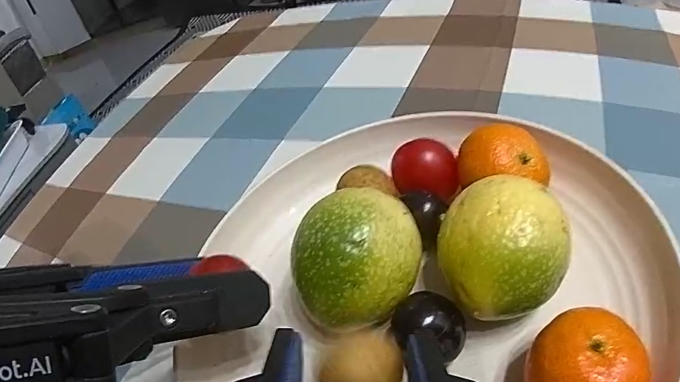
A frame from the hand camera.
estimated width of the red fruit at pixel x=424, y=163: 2.9 cm
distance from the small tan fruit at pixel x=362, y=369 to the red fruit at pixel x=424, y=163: 10.5 cm
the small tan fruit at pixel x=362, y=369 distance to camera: 11.6 cm
